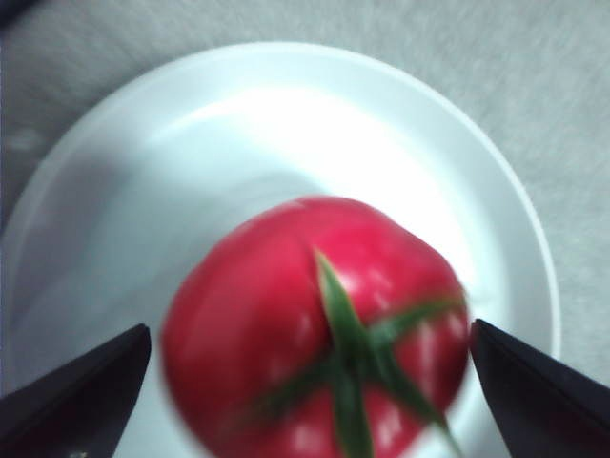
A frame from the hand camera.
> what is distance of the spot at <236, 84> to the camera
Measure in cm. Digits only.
16.2
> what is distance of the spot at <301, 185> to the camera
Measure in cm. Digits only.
16.7
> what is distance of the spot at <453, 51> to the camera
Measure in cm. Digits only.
19.3
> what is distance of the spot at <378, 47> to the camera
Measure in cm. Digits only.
18.6
